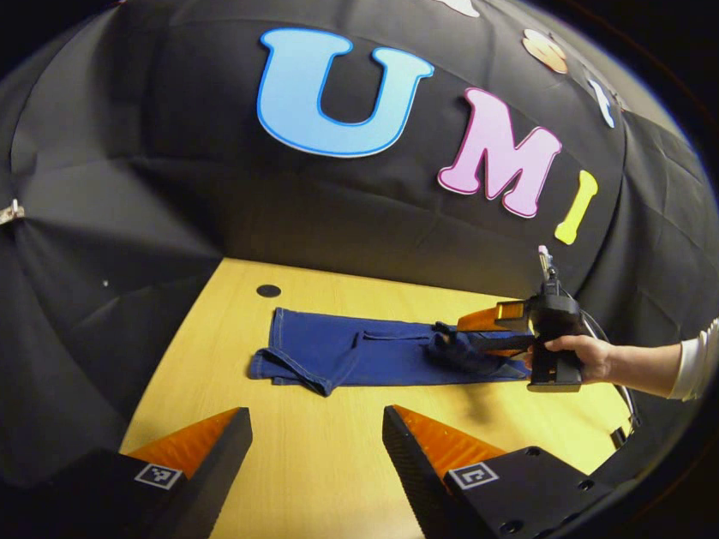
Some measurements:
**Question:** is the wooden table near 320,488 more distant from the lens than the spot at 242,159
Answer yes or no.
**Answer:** No.

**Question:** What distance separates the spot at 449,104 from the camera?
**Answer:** 45.3 cm.

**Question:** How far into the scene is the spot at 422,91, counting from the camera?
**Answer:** 42.8 cm.

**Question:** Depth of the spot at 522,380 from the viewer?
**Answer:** 48.6 cm.

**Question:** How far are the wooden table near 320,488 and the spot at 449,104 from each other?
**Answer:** 74.9 cm.

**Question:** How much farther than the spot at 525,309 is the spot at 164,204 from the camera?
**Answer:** 11.8 cm.

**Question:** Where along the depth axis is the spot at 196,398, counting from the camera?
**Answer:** 27.9 cm.

